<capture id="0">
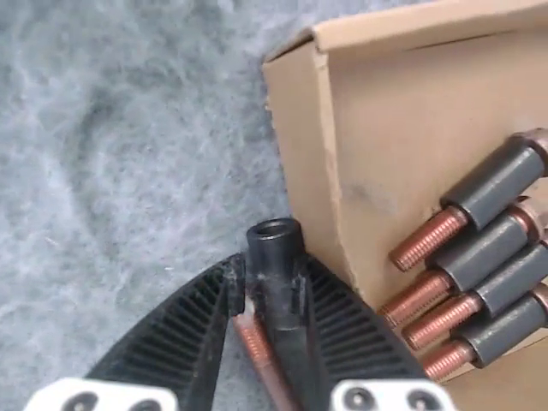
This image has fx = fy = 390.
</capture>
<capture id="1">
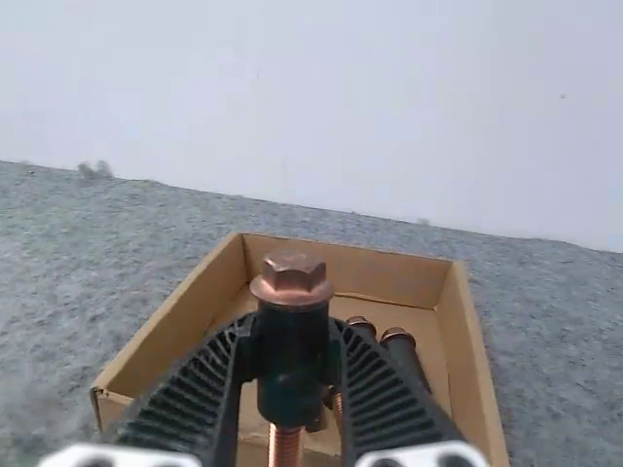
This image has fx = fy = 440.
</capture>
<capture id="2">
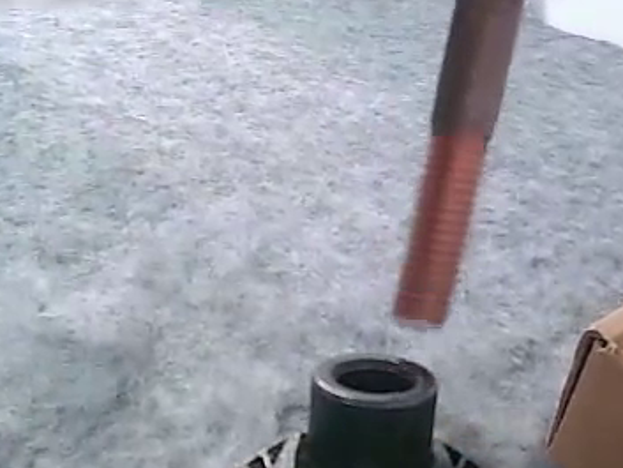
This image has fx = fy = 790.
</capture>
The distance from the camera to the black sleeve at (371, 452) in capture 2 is 112 millimeters.
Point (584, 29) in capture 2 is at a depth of 489 millimeters.
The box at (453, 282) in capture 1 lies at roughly 268 millimeters from the camera.
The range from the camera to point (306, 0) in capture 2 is 500 millimeters.
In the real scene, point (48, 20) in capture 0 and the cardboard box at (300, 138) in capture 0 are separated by 78 millimeters, point to point.
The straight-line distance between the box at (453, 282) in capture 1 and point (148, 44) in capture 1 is 377 millimeters.
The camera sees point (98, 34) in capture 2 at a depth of 419 millimeters.
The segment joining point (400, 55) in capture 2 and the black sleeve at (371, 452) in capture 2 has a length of 349 millimeters.
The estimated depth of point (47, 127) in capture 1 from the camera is 516 millimeters.
